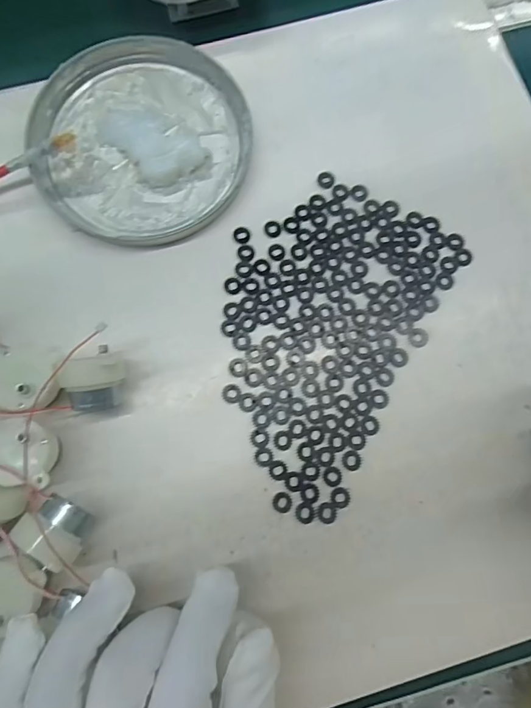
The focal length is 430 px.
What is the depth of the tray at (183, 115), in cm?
25.8
